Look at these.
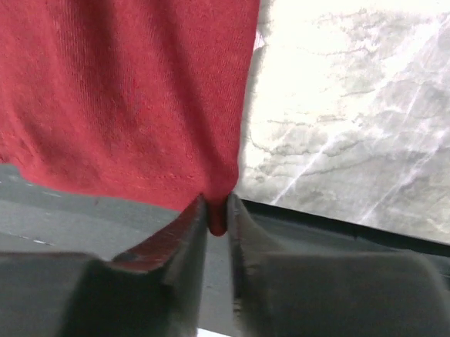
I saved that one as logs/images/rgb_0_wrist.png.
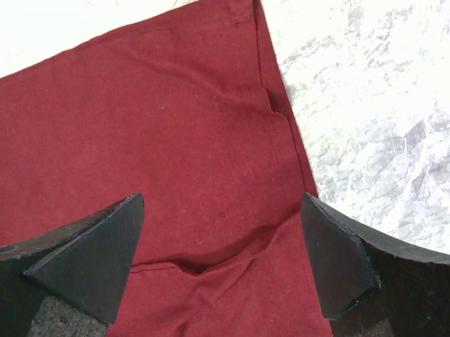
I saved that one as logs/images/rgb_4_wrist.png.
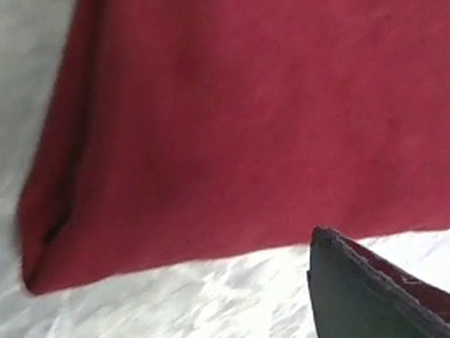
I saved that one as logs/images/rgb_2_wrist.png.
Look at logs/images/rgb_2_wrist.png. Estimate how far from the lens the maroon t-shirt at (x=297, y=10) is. around 214 mm
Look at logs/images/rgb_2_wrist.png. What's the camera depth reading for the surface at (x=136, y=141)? around 191 mm
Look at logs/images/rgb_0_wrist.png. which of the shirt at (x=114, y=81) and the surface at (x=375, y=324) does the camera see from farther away the shirt at (x=114, y=81)
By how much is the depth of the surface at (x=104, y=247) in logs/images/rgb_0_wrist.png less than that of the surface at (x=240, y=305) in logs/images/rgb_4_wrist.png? 76 mm
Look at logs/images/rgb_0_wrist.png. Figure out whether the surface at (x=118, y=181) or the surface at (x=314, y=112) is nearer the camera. the surface at (x=314, y=112)
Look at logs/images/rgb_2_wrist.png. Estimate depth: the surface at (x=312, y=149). around 243 mm
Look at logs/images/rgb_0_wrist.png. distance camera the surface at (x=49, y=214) around 186 mm
